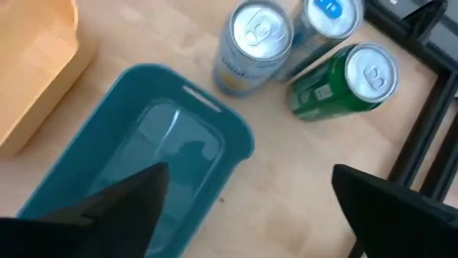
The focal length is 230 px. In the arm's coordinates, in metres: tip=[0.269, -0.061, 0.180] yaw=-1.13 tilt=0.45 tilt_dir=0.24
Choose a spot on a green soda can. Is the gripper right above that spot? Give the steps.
Green soda can: at (351, 84)
Spot straight below the gripper: (224, 156)
Offset right in the image ≈ 0.101 m
Offset up in the image ≈ 0.065 m
Image right, in the arm's axes = (cos(yaw), sin(yaw)) = (cos(-1.13), sin(-1.13)) = (0.427, -0.904)
Image up, in the arm's axes = (-sin(yaw), cos(yaw)) = (0.904, 0.427)
Move = offset right × image right + offset up × image up = 0.101 × (0.427, -0.904) + 0.065 × (0.904, 0.427) = (0.102, -0.064) m
Goal = tip + move = (0.269, -0.061) + (0.102, -0.064) = (0.371, -0.125) m
Length of the move = √(0.102² + (-0.064)²) = 0.120 m
Lined up (within 0.02 m)? 0.120 ≥ 0.02, so no
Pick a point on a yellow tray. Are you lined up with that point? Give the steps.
Yellow tray: at (48, 44)
Spot straight below the gripper: (224, 156)
Offset right in the image ≈ -0.215 m
Offset up in the image ≈ 0.133 m
Image right, in the arm's axes = (cos(yaw), sin(yaw)) = (cos(-1.13), sin(-1.13)) = (0.427, -0.904)
Image up, in the arm's axes = (-sin(yaw), cos(yaw)) = (0.904, 0.427)
Move = offset right × image right + offset up × image up = -0.215 × (0.427, -0.904) + 0.133 × (0.904, 0.427) = (0.028, 0.251) m
Goal = tip + move = (0.269, -0.061) + (0.028, 0.251) = (0.297, 0.190) m
Length of the move = √(0.028² + 0.251²) = 0.253 m
Lined up (within 0.02 m)? 0.253 ≥ 0.02, so no
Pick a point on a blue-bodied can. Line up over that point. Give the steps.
Blue-bodied can: at (256, 36)
Spot straight below the gripper: (224, 156)
Offset right in the image ≈ 0.017 m
Offset up in the image ≈ 0.100 m
Image right, in the arm's axes = (cos(yaw), sin(yaw)) = (cos(-1.13), sin(-1.13)) = (0.427, -0.904)
Image up, in the arm's axes = (-sin(yaw), cos(yaw)) = (0.904, 0.427)
Move = offset right × image right + offset up × image up = 0.017 × (0.427, -0.904) + 0.100 × (0.904, 0.427) = (0.098, 0.027) m
Goal = tip + move = (0.269, -0.061) + (0.098, 0.027) = (0.367, -0.034) m
Length of the move = √(0.098² + 0.027²) = 0.102 m
Lined up before moving (within 0.02 m)? 0.102 ≥ 0.02, so no
